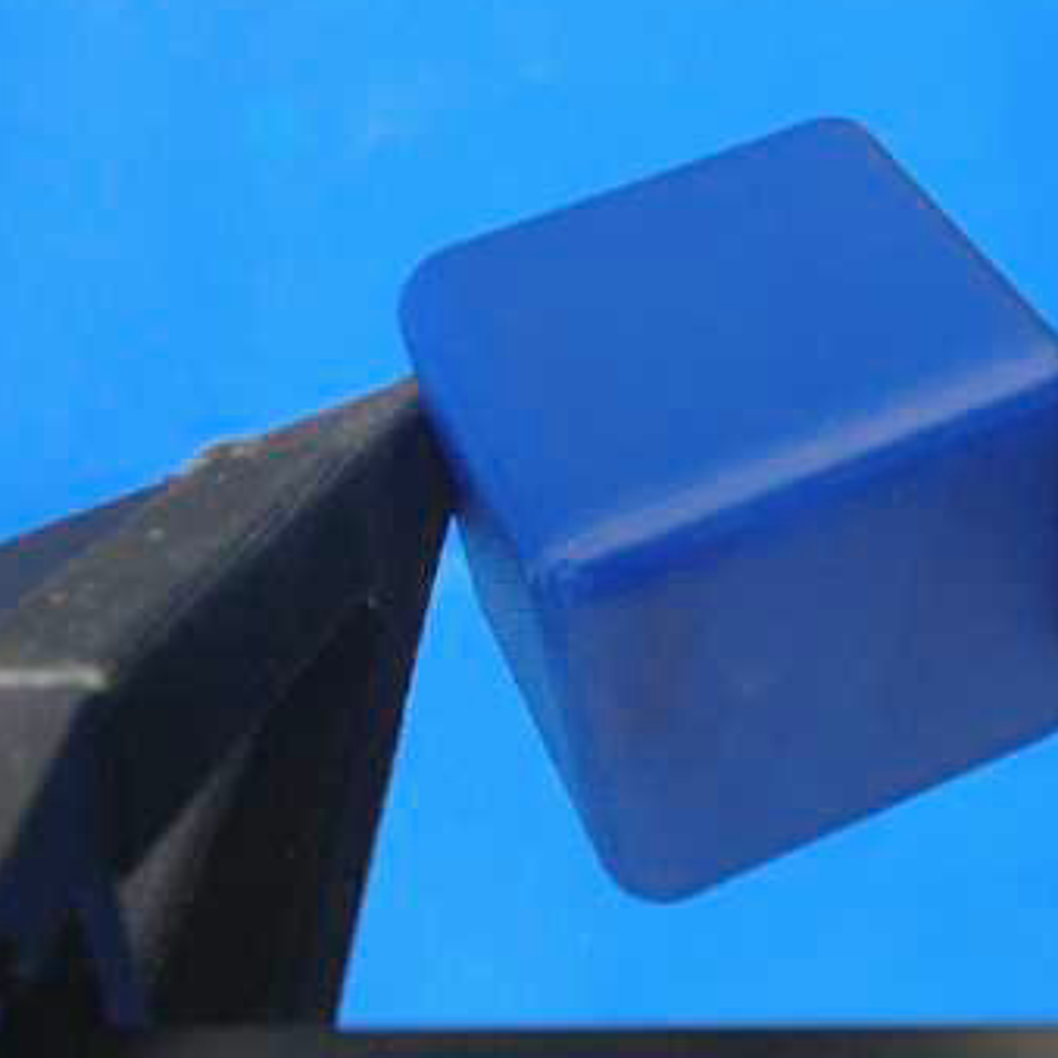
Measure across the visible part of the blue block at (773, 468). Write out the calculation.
True span ~ 5.0 cm
Opposite edges: (649, 178), (913, 795)
Apparent span = sqrt((913 - 649)**2 + (795 - 178)**2) = 671 px
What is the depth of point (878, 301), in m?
0.139
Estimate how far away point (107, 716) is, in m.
0.093
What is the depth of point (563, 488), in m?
0.127
